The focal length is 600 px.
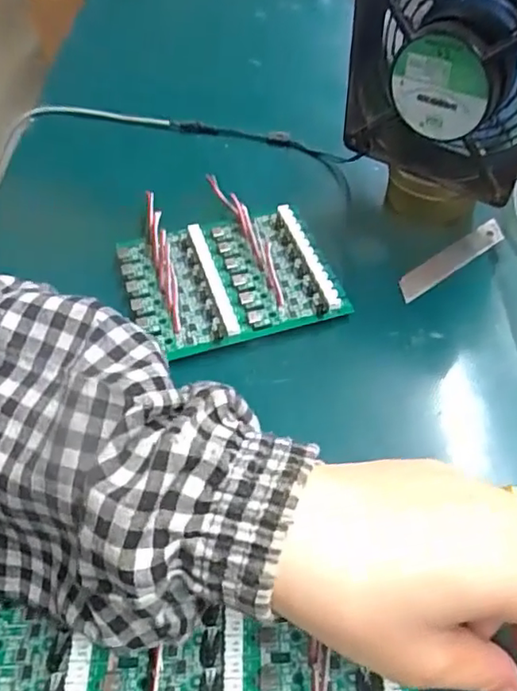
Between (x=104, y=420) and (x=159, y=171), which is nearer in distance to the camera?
(x=104, y=420)

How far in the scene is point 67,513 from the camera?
218mm

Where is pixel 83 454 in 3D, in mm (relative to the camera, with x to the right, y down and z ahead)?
(-61, 39, 214)

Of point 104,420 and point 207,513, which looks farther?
point 104,420

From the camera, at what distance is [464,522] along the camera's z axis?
0.643 ft

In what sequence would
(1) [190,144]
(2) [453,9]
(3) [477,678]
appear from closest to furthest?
1. (3) [477,678]
2. (2) [453,9]
3. (1) [190,144]

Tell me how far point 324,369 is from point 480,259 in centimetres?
13.5

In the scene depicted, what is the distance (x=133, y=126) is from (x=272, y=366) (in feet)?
0.903

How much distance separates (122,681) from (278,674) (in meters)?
0.064

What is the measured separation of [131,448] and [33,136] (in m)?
0.401

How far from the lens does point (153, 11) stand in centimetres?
92.0

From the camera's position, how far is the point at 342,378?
1.118 ft

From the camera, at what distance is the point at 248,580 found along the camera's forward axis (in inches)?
7.23

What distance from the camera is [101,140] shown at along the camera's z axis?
515mm

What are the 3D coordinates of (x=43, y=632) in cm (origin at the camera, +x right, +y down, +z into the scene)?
(-9.2, 12.3, 25.7)

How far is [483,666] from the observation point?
8.14 inches

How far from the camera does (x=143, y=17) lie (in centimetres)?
93.2

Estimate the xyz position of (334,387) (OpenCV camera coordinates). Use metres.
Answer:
(0.043, 0.024, 0.339)

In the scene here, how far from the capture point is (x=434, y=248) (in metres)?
0.399

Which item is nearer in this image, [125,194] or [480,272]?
[480,272]

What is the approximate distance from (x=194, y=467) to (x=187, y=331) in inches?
6.48

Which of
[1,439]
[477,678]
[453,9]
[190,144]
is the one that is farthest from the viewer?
[190,144]

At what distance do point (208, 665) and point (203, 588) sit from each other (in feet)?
0.246
